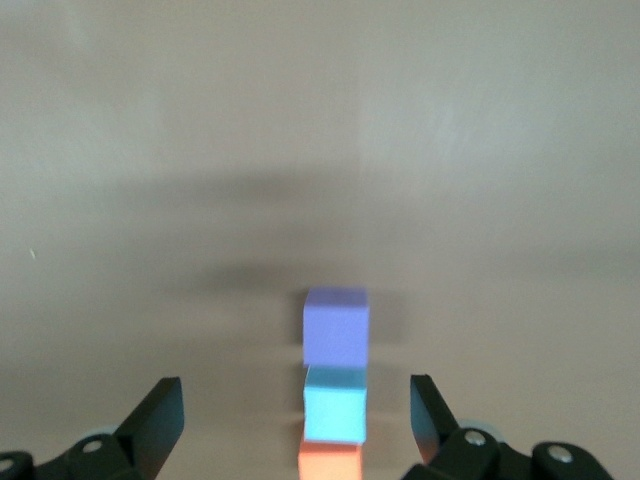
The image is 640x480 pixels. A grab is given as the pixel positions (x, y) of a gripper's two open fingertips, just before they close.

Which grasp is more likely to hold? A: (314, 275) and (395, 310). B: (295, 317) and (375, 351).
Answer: B

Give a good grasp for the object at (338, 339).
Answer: [[296, 324], [377, 327]]

